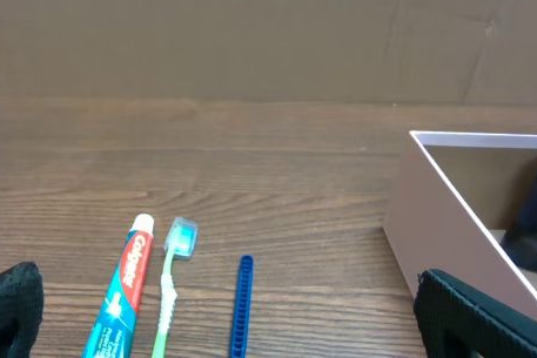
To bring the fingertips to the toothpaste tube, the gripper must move 7.8 cm to the left, 14.6 cm down and 9.3 cm forward.
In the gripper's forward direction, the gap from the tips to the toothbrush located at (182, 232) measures 19.5 cm.
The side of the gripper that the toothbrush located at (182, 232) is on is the left.
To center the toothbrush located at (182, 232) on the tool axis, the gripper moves 4.3 cm to the left and 14.0 cm down.
